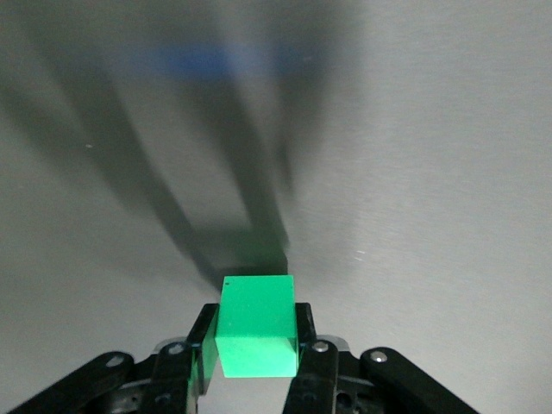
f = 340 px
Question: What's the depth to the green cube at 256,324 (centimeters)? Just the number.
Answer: 14

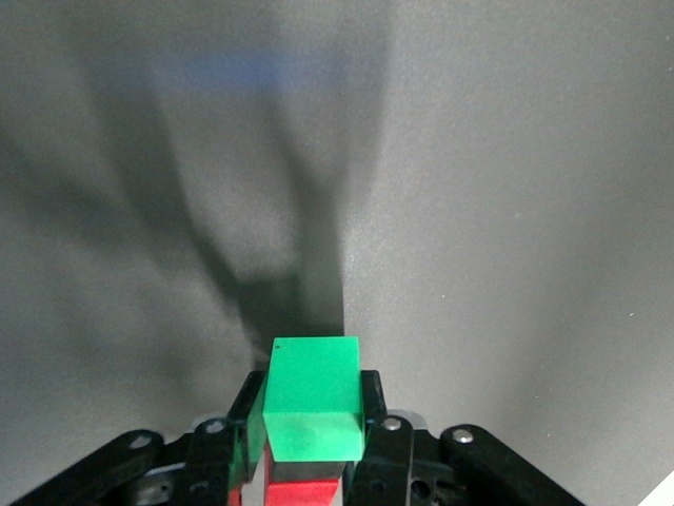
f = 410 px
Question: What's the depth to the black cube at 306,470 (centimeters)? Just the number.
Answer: 18

